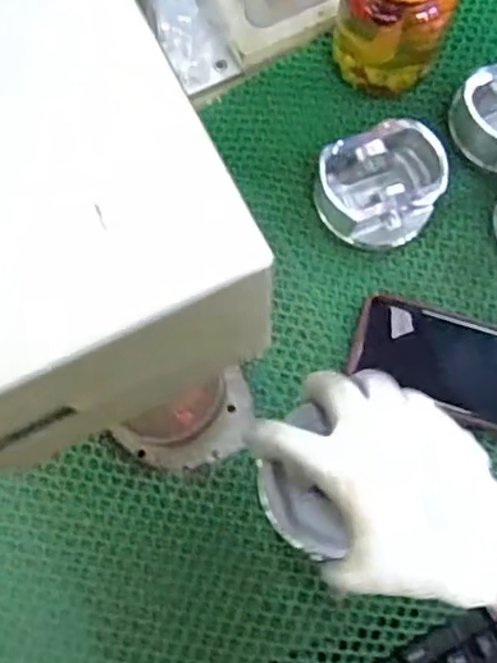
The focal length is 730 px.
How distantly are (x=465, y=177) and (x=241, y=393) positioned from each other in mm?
265

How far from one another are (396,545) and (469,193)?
12.86 inches

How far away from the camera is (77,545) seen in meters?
0.540

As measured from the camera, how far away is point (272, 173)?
615 millimetres

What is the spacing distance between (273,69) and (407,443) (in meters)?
0.373

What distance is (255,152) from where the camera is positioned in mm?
622

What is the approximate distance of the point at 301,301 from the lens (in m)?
0.582

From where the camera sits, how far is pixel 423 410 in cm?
44.6

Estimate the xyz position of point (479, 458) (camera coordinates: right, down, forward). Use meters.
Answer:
(0.132, 0.072, 0.431)

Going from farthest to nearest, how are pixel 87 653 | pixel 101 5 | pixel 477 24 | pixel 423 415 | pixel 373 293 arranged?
1. pixel 477 24
2. pixel 373 293
3. pixel 87 653
4. pixel 423 415
5. pixel 101 5

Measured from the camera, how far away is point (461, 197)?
614 mm

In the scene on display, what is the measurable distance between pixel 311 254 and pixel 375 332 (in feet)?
0.273

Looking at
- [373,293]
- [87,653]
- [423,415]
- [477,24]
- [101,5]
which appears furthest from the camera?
[477,24]

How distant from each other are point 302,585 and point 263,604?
3.1cm

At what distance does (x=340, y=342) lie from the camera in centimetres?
57.1

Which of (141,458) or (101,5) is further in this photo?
(141,458)

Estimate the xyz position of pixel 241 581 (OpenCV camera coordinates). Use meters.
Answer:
(-0.005, 0.175, 0.534)

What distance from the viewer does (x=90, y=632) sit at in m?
0.528

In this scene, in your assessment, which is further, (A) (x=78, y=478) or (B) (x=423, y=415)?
(A) (x=78, y=478)

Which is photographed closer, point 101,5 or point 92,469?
point 101,5

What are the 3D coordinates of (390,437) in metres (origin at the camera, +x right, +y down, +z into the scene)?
(0.081, 0.060, 0.432)

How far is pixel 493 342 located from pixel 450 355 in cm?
3.4

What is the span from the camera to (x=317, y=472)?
0.431m
